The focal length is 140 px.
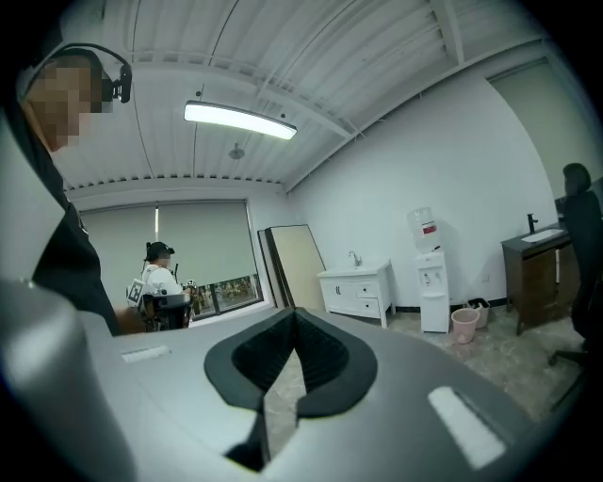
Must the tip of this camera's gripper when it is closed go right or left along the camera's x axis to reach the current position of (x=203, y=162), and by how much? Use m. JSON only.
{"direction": "left", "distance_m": 1.527}

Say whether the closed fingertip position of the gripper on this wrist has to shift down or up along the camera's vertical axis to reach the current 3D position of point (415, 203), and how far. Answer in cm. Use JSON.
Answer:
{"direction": "up", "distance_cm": 48.1}

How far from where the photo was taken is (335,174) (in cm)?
239.4

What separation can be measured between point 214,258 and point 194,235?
0.562 meters

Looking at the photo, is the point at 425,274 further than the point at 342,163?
No

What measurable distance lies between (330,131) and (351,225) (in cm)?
158.1

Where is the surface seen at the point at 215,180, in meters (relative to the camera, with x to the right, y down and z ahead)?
(-1.594, -1.123, 2.443)

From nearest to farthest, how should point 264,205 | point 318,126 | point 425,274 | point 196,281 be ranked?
point 425,274, point 318,126, point 196,281, point 264,205

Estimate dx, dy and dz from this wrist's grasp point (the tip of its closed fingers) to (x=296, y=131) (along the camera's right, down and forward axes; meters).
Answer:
(-0.005, -1.309, 1.343)

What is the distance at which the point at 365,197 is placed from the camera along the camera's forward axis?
2.017 meters

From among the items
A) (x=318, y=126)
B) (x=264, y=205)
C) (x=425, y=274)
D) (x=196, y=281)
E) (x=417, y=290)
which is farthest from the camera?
(x=264, y=205)

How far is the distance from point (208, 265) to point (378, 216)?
2957 millimetres

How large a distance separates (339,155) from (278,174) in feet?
4.411

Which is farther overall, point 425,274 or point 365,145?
point 365,145

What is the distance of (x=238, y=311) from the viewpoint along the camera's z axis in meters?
2.405

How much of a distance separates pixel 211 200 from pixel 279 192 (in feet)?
5.045

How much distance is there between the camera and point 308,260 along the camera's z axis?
2.699 meters

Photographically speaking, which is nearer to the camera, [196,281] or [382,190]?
[382,190]

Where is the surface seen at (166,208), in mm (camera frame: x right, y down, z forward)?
(-2423, -545, 2060)

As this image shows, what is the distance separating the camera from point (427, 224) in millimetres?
1107

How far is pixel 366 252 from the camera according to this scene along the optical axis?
2.084m

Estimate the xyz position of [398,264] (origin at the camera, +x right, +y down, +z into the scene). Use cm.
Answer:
(138.5, 36.0, 170.8)

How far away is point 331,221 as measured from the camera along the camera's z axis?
8.549 ft

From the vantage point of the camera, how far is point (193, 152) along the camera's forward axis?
1.640 meters

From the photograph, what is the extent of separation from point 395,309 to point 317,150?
294.8 cm

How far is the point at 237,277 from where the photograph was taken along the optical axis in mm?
2640

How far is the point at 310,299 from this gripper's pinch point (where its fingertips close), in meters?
2.461
